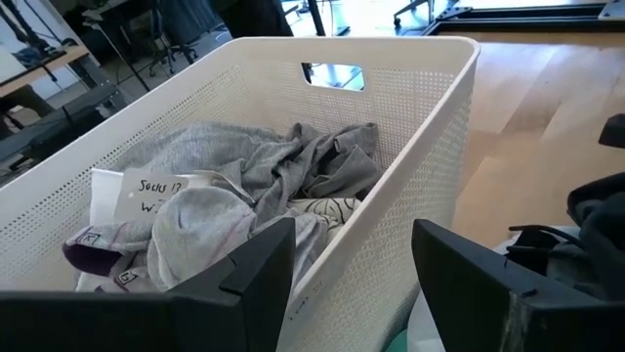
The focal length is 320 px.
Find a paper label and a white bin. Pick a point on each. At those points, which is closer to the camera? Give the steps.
Paper label: pixel (148, 187), depth ≈ 21.4 cm
White bin: pixel (244, 87), depth ≈ 39.7 cm
Depths: 21.4 < 39.7
Closer: paper label
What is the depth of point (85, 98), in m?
2.337
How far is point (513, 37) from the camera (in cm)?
62.2
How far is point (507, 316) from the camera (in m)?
0.056
